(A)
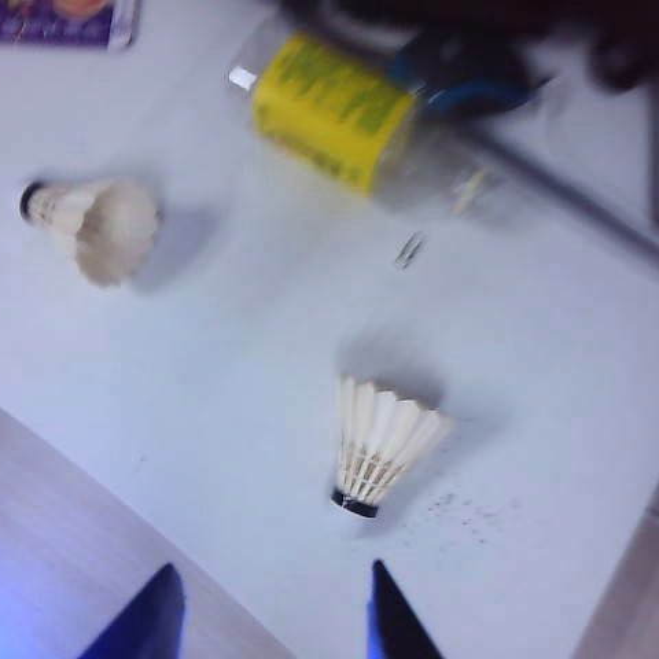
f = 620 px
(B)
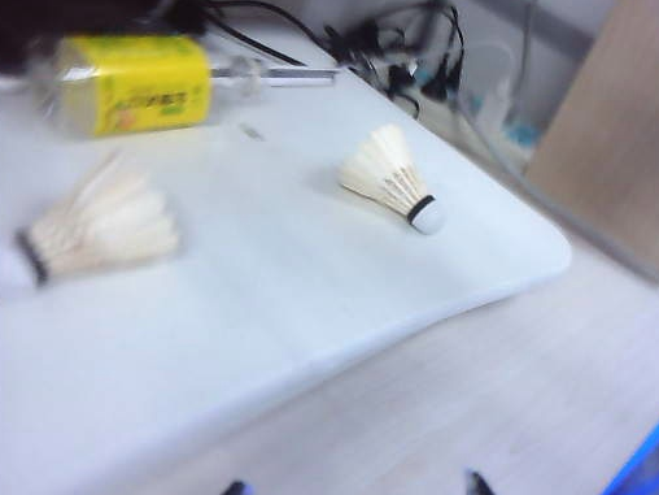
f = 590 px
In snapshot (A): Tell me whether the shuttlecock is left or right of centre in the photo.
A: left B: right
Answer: A
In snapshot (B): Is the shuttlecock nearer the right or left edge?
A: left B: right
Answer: A
